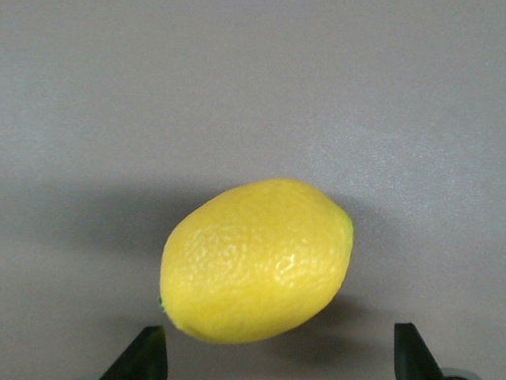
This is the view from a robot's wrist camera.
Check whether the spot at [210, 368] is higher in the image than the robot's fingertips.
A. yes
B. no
B.
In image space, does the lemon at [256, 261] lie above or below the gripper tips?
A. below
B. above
B.
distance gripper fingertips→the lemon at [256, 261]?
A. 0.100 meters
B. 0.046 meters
B.
